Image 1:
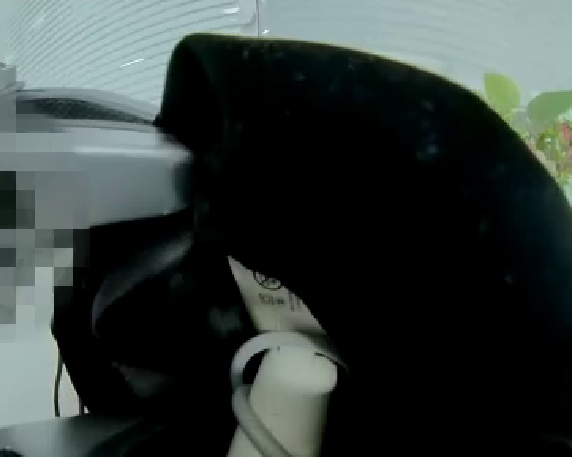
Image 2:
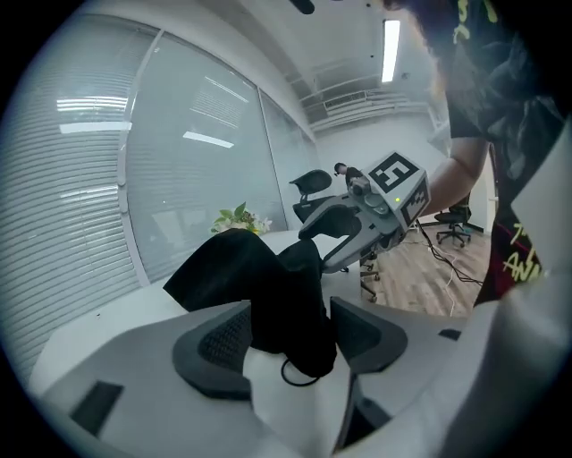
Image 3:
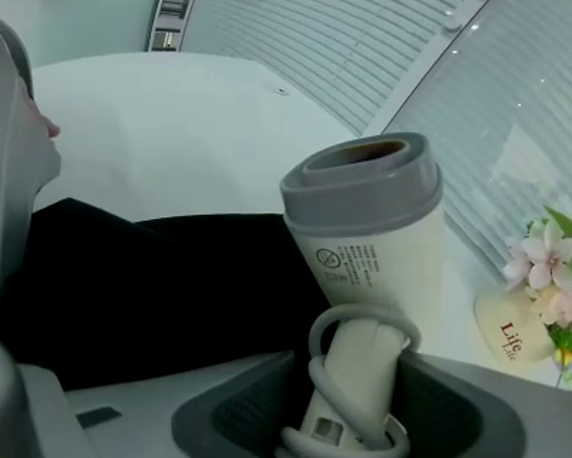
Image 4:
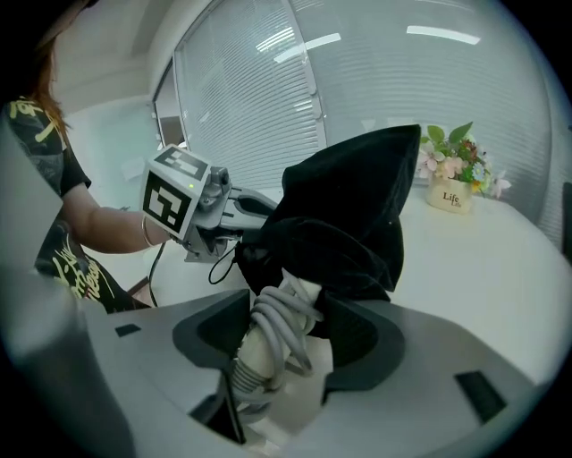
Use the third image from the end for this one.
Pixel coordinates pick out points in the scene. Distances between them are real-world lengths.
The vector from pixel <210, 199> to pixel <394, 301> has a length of 158.8 cm.
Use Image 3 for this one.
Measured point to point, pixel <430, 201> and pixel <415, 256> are 2.1 cm apart.
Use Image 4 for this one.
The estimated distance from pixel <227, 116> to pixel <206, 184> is 79.3 cm.
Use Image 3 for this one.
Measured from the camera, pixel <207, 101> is 29.8 cm away.
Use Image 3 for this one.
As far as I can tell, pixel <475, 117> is 25.3 cm from the camera.
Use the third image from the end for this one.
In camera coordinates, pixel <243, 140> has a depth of 86.7 cm.
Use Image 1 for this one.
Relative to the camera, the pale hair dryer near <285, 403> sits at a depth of 6.8 cm.
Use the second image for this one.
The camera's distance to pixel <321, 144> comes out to 295.1 cm.
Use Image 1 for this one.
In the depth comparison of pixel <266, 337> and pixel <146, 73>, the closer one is pixel <266, 337>.
